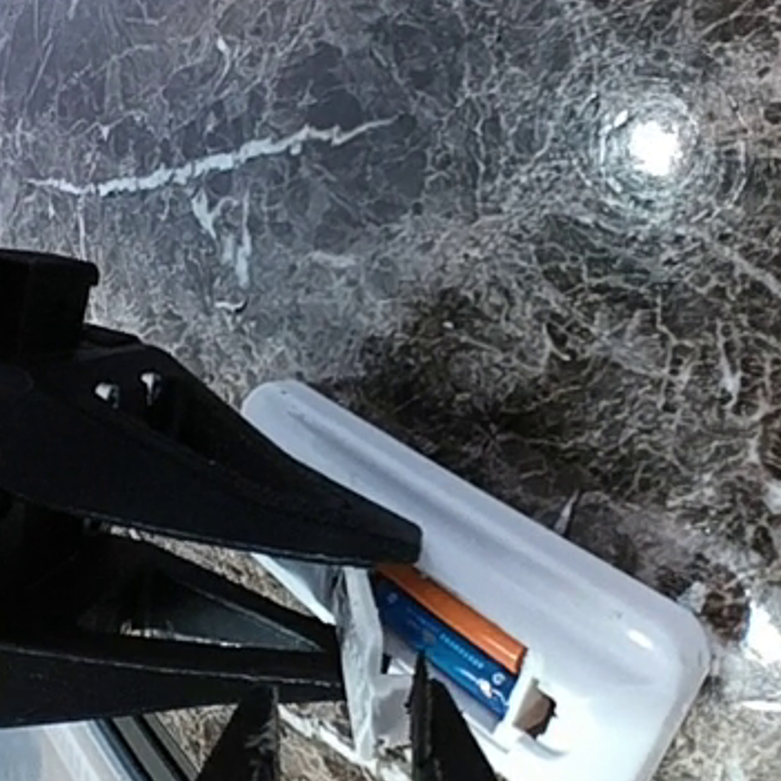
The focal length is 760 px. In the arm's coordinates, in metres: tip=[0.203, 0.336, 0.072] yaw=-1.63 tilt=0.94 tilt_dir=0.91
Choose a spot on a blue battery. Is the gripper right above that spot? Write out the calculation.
Blue battery: at (455, 657)
Spot straight below the gripper: (532, 630)
Gap right in the picture ≈ -0.015 m
Gap up in the picture ≈ -0.009 m
Picture right, in the arm's axes = (cos(yaw), sin(yaw)) = (cos(-1.63), sin(-1.63)) = (-0.059, -0.998)
Picture up, in the arm's axes = (-sin(yaw), cos(yaw)) = (0.998, -0.059)
Move = gap right × picture right + gap up × picture up = -0.015 × (-0.059, -0.998) + (-0.009) × (0.998, -0.059) = (-0.008, 0.016) m
Goal = tip + move = (0.203, 0.336) + (-0.008, 0.016) = (0.195, 0.352) m
Length of the move = √((-0.008)² + 0.016²) = 0.018 m
Lined up (within 0.02 m)? 0.018 < 0.02, so yes
